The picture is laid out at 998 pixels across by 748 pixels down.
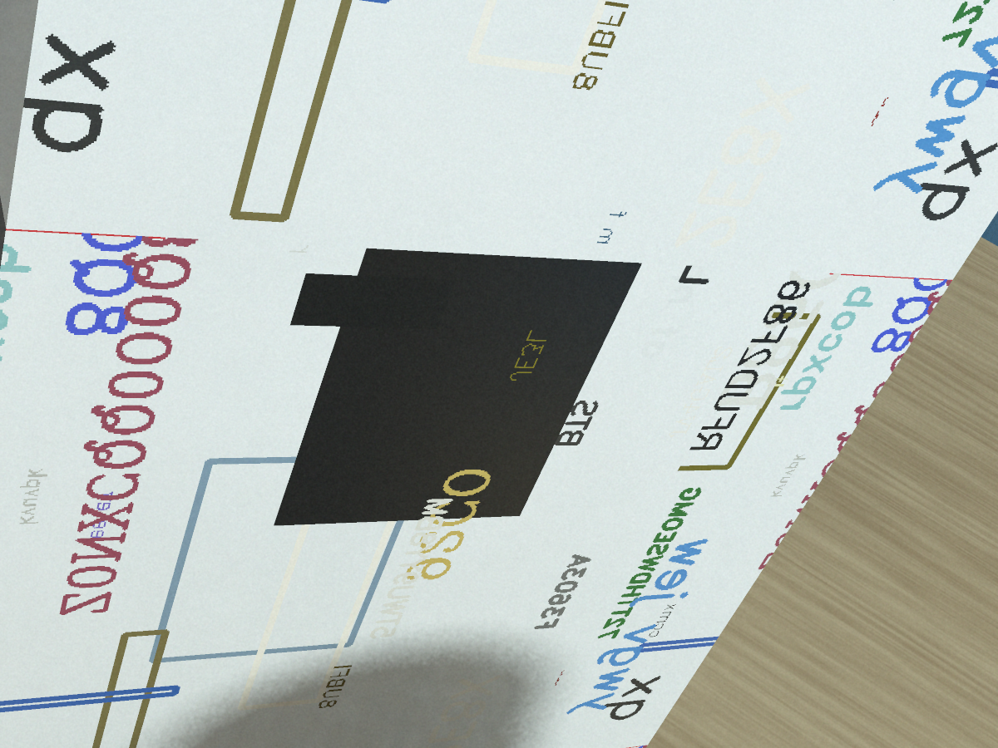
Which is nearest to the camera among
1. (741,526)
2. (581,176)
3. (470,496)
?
(581,176)

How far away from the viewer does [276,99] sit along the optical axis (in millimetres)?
169

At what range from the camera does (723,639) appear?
0.39 meters

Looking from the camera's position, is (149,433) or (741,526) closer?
(149,433)

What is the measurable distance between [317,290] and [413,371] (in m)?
0.02

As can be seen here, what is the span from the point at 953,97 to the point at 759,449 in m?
0.07

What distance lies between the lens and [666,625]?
0.931 ft

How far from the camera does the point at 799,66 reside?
0.635ft

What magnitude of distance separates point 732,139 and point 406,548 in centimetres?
8.7

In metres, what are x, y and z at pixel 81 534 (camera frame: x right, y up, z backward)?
(-0.061, -0.023, -0.209)

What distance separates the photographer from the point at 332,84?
0.559 ft

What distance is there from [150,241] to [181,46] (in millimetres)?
27

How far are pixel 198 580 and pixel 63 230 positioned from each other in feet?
0.24

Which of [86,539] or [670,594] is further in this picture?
[670,594]

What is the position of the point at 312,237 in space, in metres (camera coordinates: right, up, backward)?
(-0.024, 0.018, -0.185)

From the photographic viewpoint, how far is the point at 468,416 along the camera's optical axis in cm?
22.0

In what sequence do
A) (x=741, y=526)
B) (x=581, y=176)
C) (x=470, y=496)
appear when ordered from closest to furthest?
(x=581, y=176), (x=470, y=496), (x=741, y=526)

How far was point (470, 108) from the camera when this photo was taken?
0.18 metres

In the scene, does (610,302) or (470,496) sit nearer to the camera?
(610,302)

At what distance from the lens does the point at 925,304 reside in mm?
240

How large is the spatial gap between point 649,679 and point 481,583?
62 millimetres

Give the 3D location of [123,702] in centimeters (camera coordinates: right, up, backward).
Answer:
(-6.3, -5.5, -24.1)

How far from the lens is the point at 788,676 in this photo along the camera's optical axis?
391 millimetres
